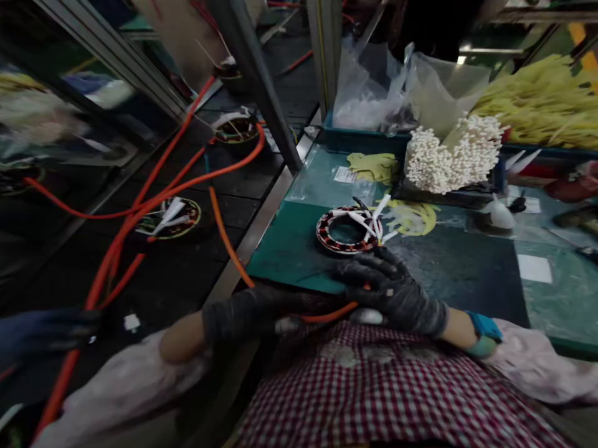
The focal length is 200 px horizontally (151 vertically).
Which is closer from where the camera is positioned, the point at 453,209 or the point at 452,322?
the point at 452,322

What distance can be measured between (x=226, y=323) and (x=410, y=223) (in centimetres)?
38.7

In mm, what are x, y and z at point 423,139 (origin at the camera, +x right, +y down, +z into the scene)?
(212, -192, 307)

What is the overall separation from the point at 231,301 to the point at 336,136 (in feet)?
1.595

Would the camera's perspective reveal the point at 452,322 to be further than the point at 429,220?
No

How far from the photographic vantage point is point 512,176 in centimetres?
36.1

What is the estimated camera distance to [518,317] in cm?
27.9

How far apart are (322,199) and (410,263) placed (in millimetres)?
258

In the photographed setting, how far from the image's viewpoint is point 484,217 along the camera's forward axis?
342mm

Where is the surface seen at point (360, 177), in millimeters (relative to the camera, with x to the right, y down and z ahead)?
(154, -154, 466)

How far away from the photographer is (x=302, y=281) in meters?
0.383

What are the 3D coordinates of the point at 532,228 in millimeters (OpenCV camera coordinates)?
(472, 13, 332)

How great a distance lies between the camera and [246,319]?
0.267 metres

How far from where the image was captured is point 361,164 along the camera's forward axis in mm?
465

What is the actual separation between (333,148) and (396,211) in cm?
27.2

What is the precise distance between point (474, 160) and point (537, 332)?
0.338 m

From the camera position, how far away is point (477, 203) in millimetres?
353

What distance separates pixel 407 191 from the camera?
15.80 inches

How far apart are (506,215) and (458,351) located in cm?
31.1

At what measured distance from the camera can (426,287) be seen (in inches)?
12.87
